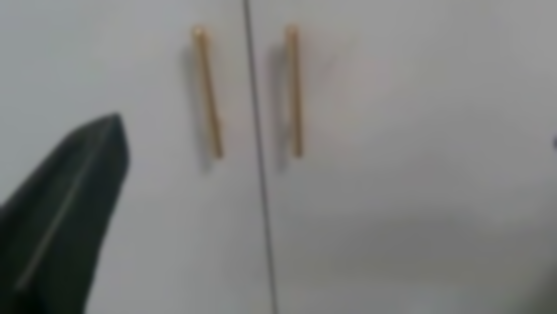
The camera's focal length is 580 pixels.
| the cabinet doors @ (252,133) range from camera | 59.5 centimetres |
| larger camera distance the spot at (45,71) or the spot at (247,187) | The spot at (247,187) |
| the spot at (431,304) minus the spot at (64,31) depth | 29.2 centimetres |
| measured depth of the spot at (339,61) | 53.3 centimetres |
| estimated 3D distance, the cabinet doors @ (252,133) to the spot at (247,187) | 7.9 centimetres |
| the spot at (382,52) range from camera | 52.6 centimetres |
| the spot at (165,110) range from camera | 57.6 centimetres |
